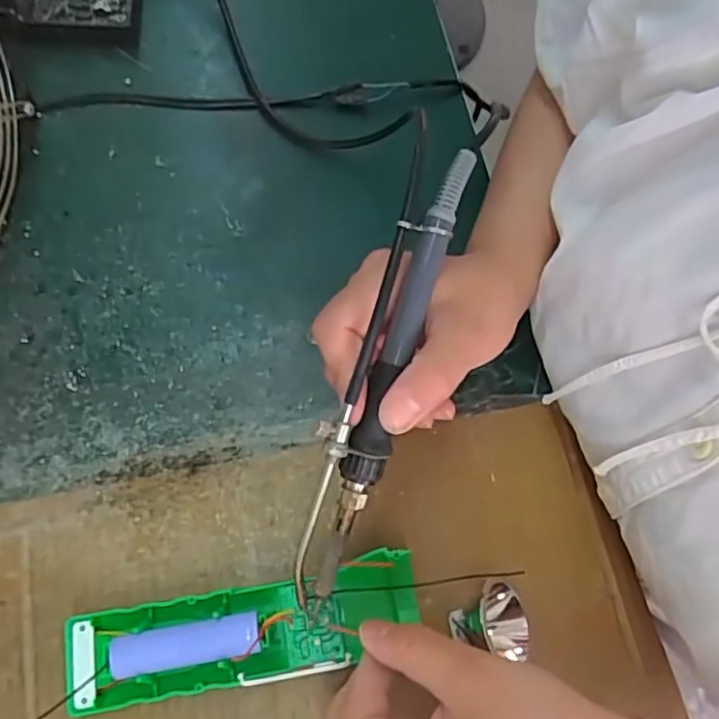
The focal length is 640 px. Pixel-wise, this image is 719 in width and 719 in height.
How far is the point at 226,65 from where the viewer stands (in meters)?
0.427

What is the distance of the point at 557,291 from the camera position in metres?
0.305

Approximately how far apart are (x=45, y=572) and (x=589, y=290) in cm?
28.8

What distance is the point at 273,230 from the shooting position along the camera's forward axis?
15.60 inches

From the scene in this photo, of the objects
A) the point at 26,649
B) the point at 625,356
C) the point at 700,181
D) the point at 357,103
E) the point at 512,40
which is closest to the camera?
the point at 700,181

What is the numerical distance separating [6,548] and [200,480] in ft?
0.316

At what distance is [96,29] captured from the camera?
1.354 feet

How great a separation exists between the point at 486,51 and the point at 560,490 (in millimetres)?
1005

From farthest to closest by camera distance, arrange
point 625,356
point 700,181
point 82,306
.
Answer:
point 82,306 → point 625,356 → point 700,181

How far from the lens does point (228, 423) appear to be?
0.351m

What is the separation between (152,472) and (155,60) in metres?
0.264

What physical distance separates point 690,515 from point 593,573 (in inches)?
3.17

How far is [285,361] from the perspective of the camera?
0.367 metres

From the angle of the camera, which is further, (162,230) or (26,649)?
(162,230)

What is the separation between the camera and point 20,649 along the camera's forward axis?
300 millimetres

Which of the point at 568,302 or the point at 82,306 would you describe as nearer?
the point at 568,302

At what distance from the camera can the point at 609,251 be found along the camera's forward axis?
0.267 m

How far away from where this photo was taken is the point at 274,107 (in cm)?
41.6

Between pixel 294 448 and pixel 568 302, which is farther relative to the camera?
pixel 294 448

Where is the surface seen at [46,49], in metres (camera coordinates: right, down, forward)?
(-0.191, -0.189, 0.404)

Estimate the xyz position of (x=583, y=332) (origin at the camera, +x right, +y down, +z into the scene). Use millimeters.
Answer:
(103, -12, 291)

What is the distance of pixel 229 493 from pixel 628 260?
220 mm

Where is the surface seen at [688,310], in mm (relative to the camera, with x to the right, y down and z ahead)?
(124, -18, 239)
